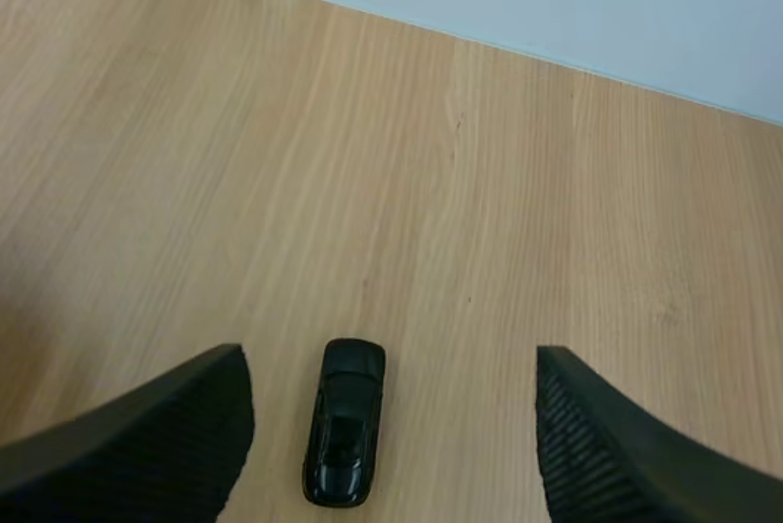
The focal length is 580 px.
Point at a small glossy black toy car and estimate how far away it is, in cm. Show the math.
Position in the image: (344, 436)
Opposite edges: (332, 505), (360, 340)
Size in pixels = √((360 − 332)² + (505 − 340)²) = 167 px
Actual size ≈ 6.5 cm
Depth = focal length × actual size / size in pixels = 580 × 6.5 / 167 = 22.6 cm
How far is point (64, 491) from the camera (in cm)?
6.6
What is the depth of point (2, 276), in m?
0.245
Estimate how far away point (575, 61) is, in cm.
38.9
